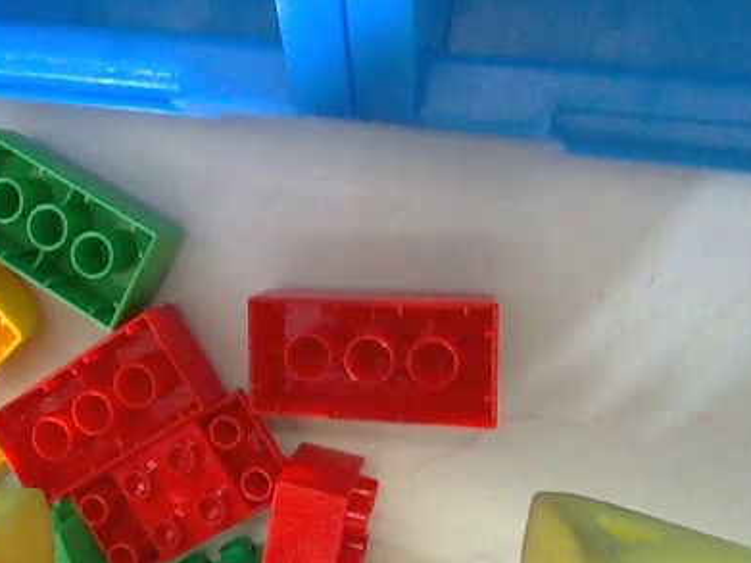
If someone pokes the left side of the green studded plastic brick @ (24, 204) from the camera's perspective, does it slide farther or closer with respect to the red lego @ (331, 354)?
A: farther B: closer
B
Which way should a virtual pan shift the view, left or right, so that the green studded plastic brick @ (24, 204) drifts toward the centre?
A: left B: right
A
Reading the photo row by row from the top, which of the green studded plastic brick @ (24, 204) or the red lego @ (331, 354) would you reach first?
A: the green studded plastic brick B: the red lego
A
